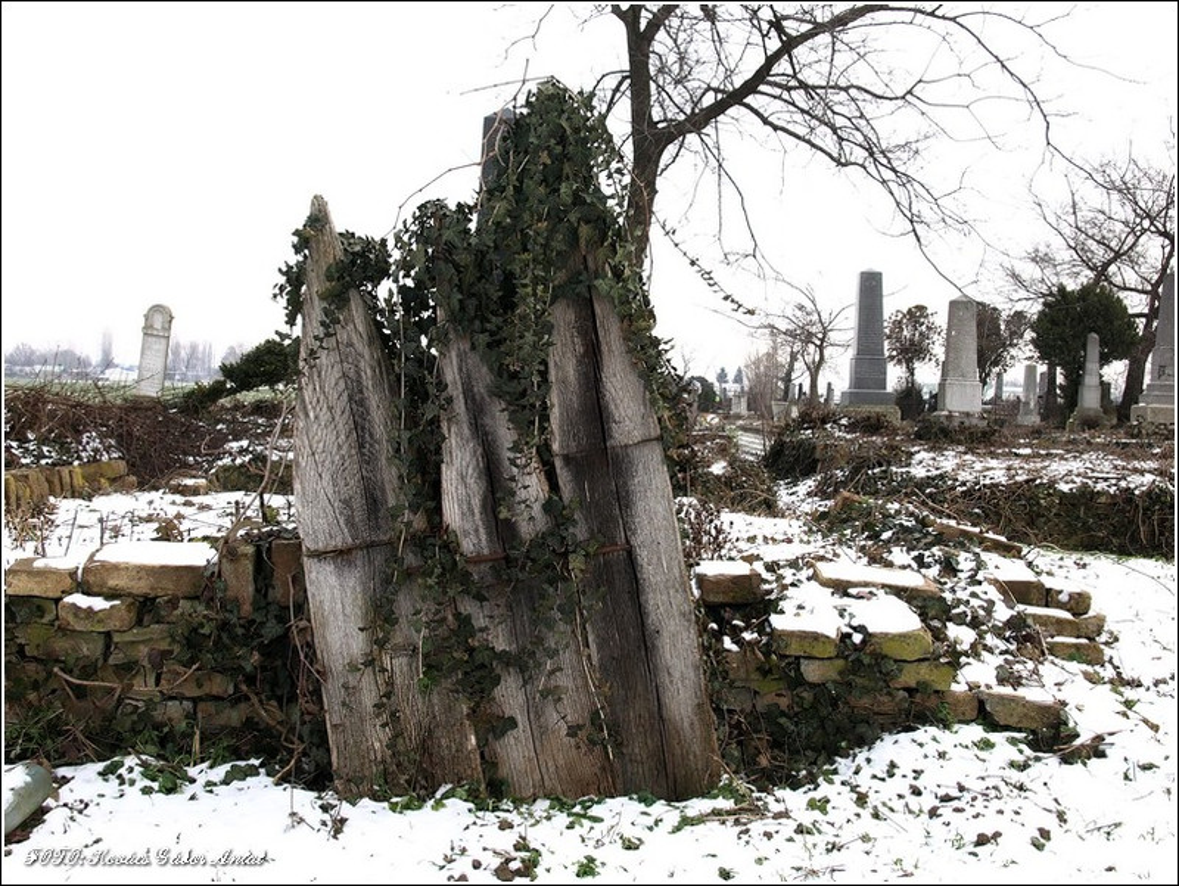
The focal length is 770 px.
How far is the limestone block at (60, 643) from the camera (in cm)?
313.1
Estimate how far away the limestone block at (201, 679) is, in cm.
308.2
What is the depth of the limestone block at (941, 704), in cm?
327.0
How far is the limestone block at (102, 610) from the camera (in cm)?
307.2
